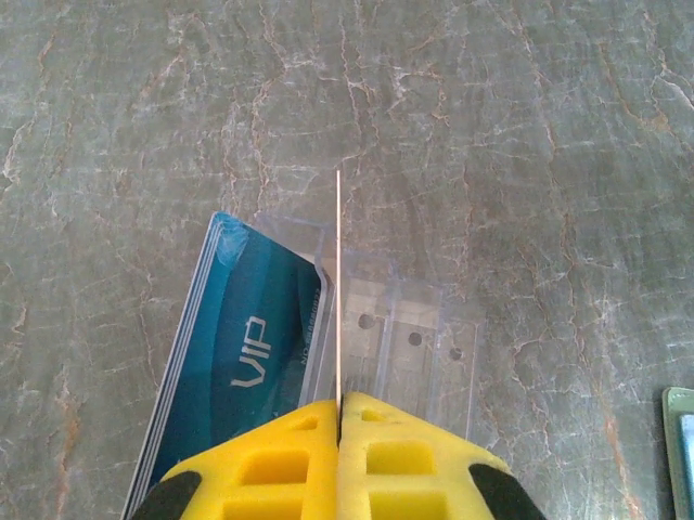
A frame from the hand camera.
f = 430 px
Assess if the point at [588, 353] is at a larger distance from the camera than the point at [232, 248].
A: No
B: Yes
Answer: B: Yes
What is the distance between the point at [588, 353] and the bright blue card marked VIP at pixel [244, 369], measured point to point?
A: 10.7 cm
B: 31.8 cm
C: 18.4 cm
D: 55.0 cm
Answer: C: 18.4 cm
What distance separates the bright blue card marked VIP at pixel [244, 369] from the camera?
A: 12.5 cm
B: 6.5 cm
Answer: A: 12.5 cm
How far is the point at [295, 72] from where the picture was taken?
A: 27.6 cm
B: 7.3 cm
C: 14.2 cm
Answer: A: 27.6 cm
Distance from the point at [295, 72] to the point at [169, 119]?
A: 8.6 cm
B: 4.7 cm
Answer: A: 8.6 cm
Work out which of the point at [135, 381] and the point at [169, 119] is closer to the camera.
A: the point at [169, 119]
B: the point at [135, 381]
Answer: B: the point at [135, 381]
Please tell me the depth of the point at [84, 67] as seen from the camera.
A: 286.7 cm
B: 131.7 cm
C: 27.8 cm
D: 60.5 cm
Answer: C: 27.8 cm
